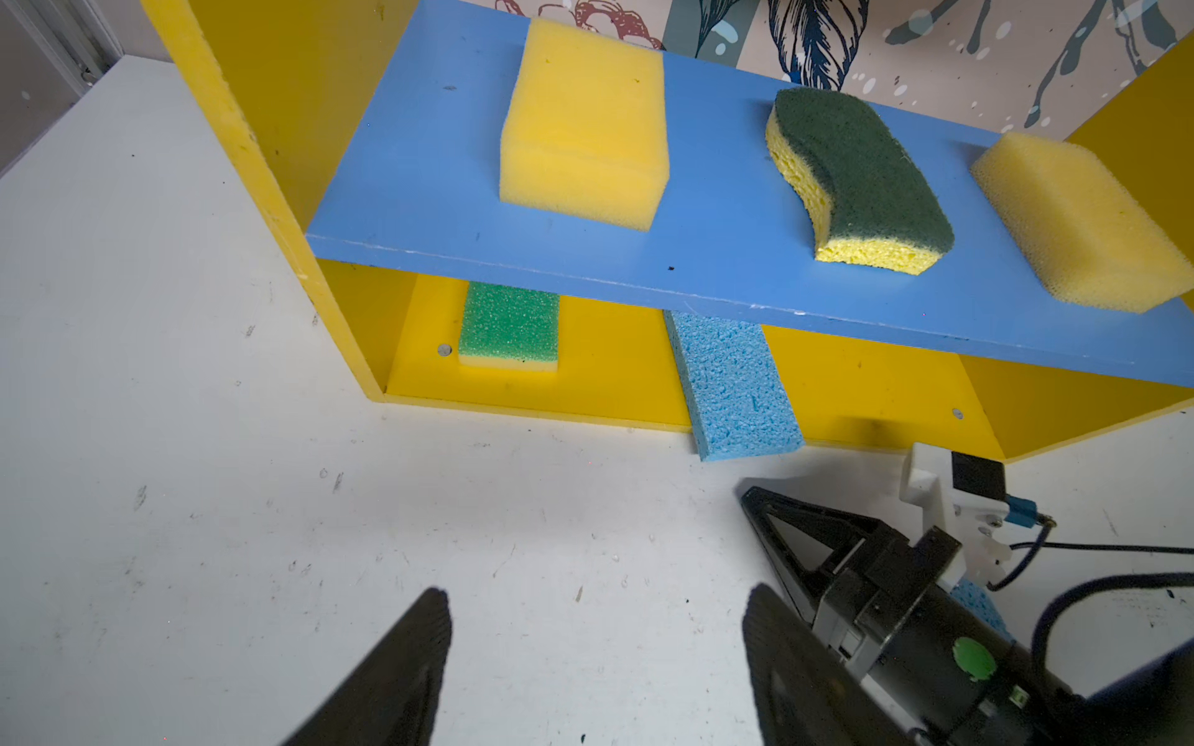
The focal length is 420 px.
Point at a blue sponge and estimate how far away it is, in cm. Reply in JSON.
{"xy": [740, 408], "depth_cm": 30.2}
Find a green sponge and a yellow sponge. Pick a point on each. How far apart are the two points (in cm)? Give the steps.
Green sponge: pixel (512, 319), depth ≈ 29.4 cm
Yellow sponge: pixel (586, 122), depth ≈ 18.0 cm
Difference in the image plane ≈ 8.7 cm
Depth difference = 29.4 - 18.0 = 11.4 cm
Total distance = √(difference in the image plane² + depth difference²) = √(8.7² + 11.4²) = 14.3 cm
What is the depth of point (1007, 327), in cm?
21.6
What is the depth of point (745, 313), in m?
0.193
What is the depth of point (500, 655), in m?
0.230
